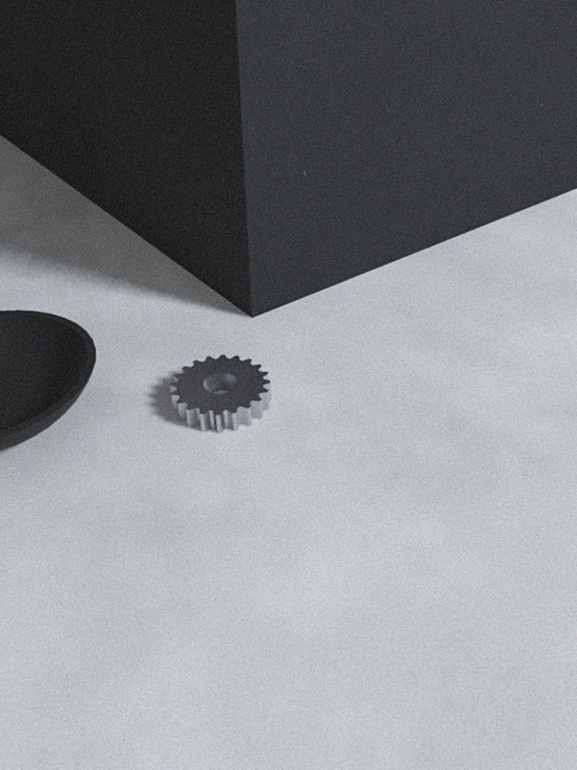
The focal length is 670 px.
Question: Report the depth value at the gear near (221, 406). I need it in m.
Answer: 0.225

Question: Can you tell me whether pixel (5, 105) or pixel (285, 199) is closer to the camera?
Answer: pixel (285, 199)

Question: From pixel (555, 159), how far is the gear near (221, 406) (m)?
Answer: 0.258

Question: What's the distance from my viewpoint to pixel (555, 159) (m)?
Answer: 0.368

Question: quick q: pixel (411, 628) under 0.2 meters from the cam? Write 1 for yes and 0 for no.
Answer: 1

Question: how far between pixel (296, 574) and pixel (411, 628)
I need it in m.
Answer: 0.033

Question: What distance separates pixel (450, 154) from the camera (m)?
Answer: 0.312

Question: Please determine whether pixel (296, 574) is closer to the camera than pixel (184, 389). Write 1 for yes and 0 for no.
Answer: 1

